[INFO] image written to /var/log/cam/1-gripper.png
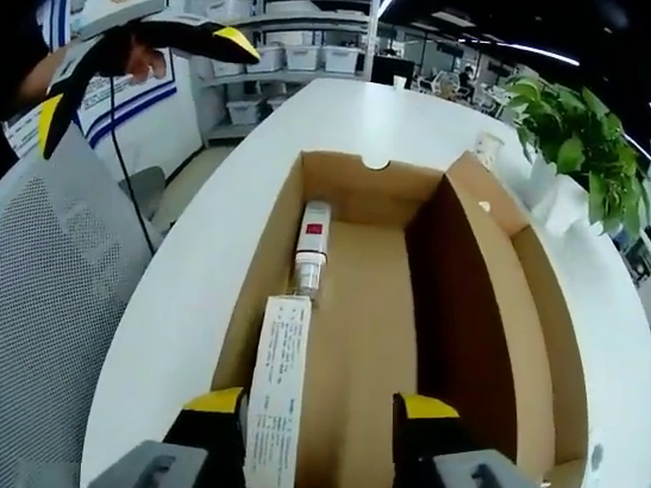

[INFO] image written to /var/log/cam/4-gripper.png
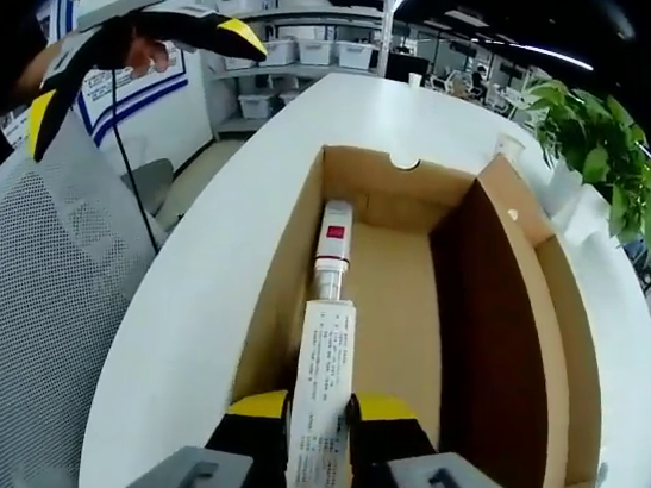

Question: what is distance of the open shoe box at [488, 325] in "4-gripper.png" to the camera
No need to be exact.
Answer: 15 cm.

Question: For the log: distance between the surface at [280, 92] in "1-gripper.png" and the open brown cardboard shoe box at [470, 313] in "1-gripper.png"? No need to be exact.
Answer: 283 cm.

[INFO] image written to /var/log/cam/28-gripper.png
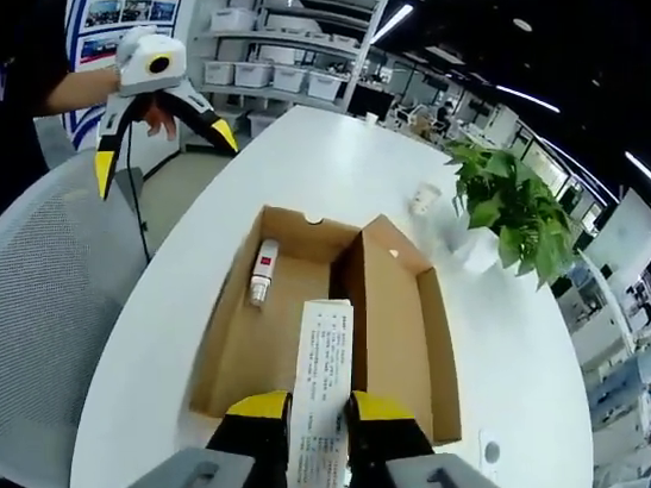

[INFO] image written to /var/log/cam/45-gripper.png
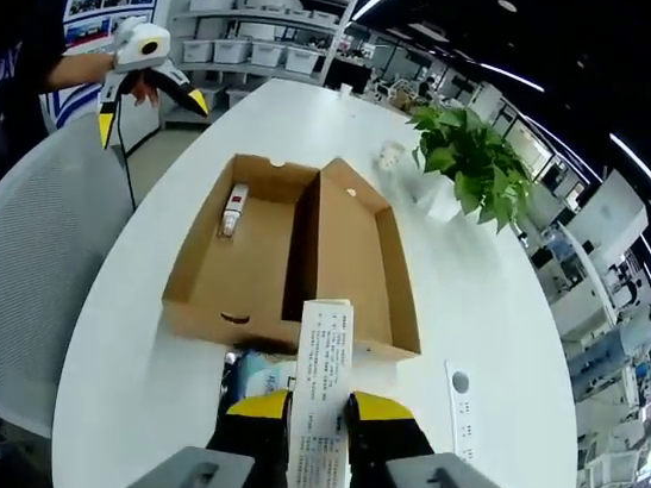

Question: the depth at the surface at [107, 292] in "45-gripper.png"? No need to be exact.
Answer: 25 cm.

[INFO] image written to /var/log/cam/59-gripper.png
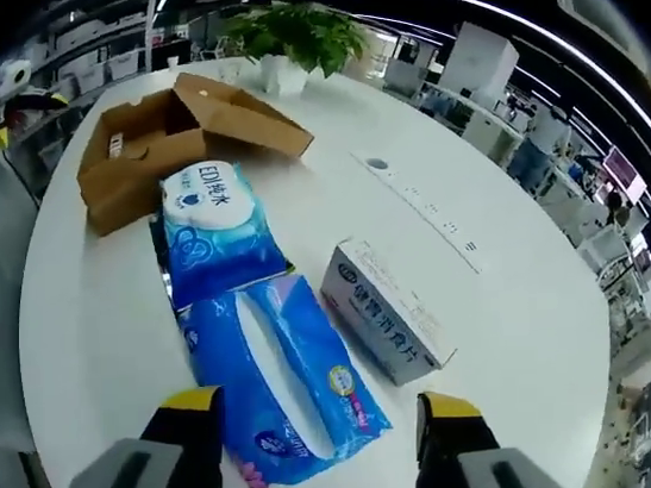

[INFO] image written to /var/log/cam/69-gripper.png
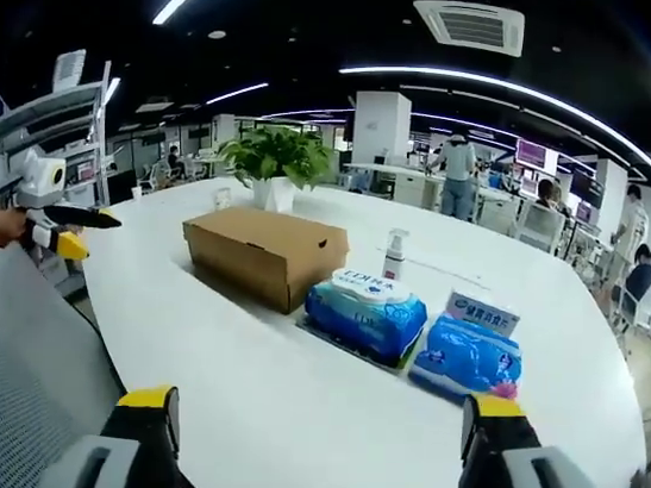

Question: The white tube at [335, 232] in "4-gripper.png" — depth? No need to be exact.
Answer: 22 cm.

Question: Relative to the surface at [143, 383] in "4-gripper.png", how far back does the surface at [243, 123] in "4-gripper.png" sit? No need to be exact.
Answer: 197 cm.

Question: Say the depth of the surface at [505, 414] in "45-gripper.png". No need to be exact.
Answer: 30 cm.

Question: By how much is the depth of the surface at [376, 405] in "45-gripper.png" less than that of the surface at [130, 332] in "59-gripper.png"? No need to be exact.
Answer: 8 cm.

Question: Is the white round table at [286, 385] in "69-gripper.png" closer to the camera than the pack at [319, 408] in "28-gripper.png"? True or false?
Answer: False.

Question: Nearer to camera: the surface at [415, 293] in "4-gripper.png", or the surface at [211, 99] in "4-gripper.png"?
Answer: The surface at [415, 293] in "4-gripper.png".

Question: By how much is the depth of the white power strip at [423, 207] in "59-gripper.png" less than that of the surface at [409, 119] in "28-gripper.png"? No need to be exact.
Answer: 415 cm.

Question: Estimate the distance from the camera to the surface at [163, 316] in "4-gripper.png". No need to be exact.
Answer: 19 cm.

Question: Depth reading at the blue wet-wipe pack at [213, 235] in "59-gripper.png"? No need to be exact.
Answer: 17 cm.

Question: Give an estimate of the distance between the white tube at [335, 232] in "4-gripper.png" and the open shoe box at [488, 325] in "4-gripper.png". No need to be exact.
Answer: 15 cm.

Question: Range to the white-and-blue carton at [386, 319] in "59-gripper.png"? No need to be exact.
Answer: 17 cm.

